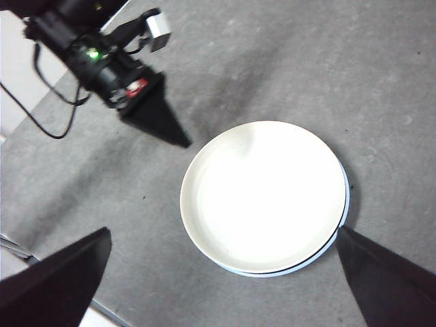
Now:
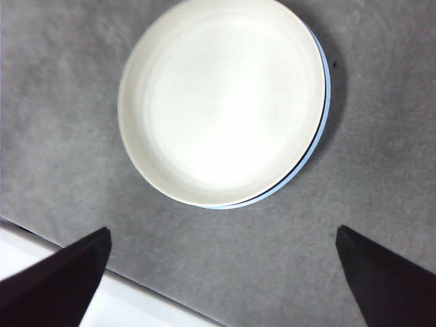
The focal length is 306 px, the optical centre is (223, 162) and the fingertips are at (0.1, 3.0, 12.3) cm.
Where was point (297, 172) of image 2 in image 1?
[316, 258]
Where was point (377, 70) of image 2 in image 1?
[383, 197]
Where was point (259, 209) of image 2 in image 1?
[279, 287]
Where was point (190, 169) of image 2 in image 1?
[225, 241]
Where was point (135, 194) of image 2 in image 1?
[170, 256]
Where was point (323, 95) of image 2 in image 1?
[344, 202]
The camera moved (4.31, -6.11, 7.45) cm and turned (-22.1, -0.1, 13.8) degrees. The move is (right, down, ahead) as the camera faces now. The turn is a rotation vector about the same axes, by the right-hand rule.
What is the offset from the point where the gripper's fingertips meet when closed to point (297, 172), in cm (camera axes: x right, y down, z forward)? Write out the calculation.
Same point in image 1: (316, 258)
Lens distortion: small
Corrected for the turn = (316, 258) rotated by (22.1, 0.1, -13.8) degrees = (319, 114)
Shift in y = 114 − 172 = -58 px
Pixels from centre = 114 − 162 = -48 px
Depth = (focal length × move down − pixels from centre × move ahead) ÷ shift = (306 × (-6.11) − (-48) × 7.45) ÷ (-58) = (-1869.66 − (-357.6)) ÷ (-58) = -1512.06 ÷ (-58) = 26.1 cm
Right of the camera = (x − centre x) × depth ÷ focal length = (297 − 223) × 26.1 ÷ 306 = 6.3 cm
Down from the camera = (y − centre y) × depth ÷ focal length = (172 − 162) × 26.1 ÷ 306 = 0.9 cm
Offset = (right, down, depth) − fingertips = (6.3, 0.9, 26.1) − (0.1, 3.0, 12.3) = (6.2, -2.1, 13.8) cm
Between the fingers? no
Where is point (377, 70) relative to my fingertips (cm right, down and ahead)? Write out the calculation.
Same point in image 1: (383, 197)
Lens distortion: small
Corrected for the turn = (383, 197) rotated by (22.1, 0.1, -13.8) degrees = (382, 35)
Shift in y = 35 − 70 = -35 px
Pixels from centre = 35 − 162 = -127 px
Depth = (focal length × move down − pixels from centre × move ahead) ÷ shift = (306 × (-6.11) − (-127) × 7.45) ÷ (-35) = (-1869.66 − (-946.15)) ÷ (-35) = -923.51 ÷ (-35) = 26.4 cm
Right of the camera ≈ 13.1 cm
Down from the camera ≈ -7.9 cm
Offset = (right, down, depth) − fingertips = (13.1, -7.9, 26.4) − (0.1, 3.0, 12.3) = (13.0, -10.9, 14.1) cm
Between the fingers? no
